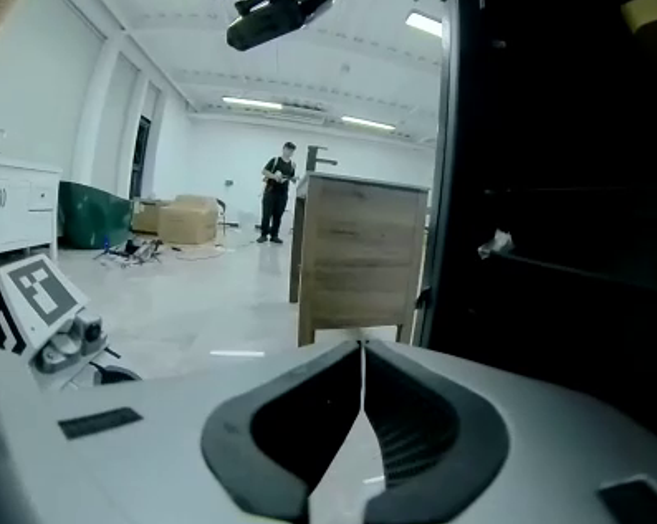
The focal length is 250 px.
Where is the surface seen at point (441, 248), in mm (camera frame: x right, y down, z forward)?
(121, -12, 252)

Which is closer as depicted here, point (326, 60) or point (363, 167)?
point (326, 60)

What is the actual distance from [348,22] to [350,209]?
2950 millimetres

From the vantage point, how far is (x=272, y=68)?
11.310ft

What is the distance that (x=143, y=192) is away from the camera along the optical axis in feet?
13.46

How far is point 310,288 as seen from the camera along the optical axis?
0.89 m

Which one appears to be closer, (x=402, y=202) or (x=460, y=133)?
(x=460, y=133)

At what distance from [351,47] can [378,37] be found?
38.1 cm

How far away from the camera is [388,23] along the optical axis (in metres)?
2.04

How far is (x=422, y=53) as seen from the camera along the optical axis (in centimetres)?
248.2

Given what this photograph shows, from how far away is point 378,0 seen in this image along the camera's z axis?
5.564 feet

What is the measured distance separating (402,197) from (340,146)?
4.40 meters

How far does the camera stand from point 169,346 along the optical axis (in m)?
1.06

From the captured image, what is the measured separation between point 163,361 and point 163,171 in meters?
4.74

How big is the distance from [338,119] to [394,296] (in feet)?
15.28

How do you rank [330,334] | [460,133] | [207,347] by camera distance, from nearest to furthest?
[460,133] → [207,347] → [330,334]

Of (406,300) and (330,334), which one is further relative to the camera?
(330,334)

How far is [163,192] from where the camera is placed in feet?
14.70

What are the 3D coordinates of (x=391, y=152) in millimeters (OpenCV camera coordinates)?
(1251, -2214, 4608)

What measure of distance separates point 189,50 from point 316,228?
4361 millimetres

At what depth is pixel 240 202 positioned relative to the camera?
508.5cm

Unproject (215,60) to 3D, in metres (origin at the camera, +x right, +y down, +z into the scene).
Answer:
(-2.024, -3.224, 3.221)

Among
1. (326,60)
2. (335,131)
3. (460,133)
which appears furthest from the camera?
(335,131)
